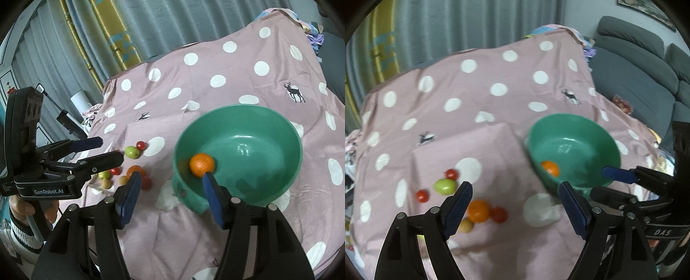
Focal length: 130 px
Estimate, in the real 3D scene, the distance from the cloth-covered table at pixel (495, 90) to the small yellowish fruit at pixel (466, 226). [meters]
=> 0.493 m
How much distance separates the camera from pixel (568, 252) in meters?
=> 0.155 m
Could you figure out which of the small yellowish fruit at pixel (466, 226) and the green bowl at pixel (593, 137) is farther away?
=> the green bowl
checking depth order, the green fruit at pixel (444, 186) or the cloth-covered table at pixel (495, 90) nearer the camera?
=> the green fruit
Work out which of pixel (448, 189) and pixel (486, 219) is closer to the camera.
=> pixel (486, 219)
